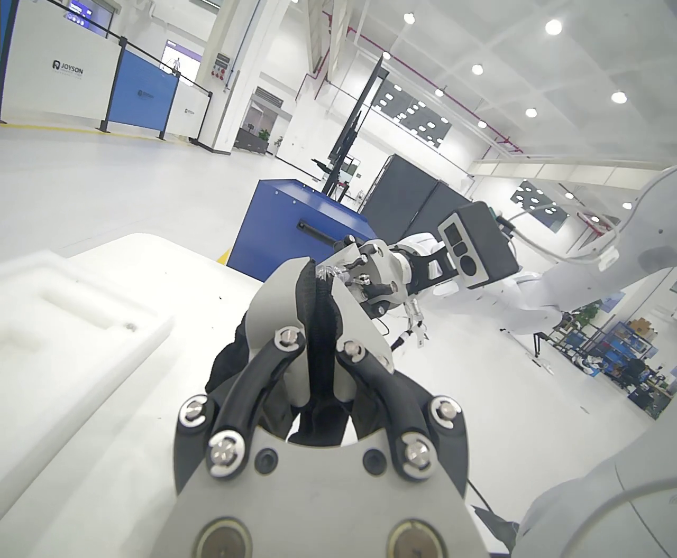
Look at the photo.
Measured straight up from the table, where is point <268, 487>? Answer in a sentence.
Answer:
Point <268, 487> is 23.2 cm above the table.
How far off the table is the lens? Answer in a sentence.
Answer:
The lens's height over the table is 29.2 cm.
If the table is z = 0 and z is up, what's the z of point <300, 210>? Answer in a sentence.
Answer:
Relative to the table, the height of point <300, 210> is 20.1 cm.
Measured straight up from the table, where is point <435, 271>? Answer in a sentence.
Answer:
Measured up from the table, point <435, 271> is at 27.1 cm.
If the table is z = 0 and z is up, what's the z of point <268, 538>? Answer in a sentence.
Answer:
Relative to the table, the height of point <268, 538> is 23.1 cm.
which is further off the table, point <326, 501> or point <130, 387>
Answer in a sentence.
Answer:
The one that's higher is point <326, 501>.
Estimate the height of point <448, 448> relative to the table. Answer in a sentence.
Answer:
Measured up from the table, point <448, 448> is at 25.2 cm.
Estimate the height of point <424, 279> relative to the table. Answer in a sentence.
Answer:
Point <424, 279> is 25.7 cm above the table.
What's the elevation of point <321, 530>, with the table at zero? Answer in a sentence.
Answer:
Relative to the table, the height of point <321, 530> is 23.6 cm.
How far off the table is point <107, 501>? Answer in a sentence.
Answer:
Measured up from the table, point <107, 501> is at 0.0 cm.
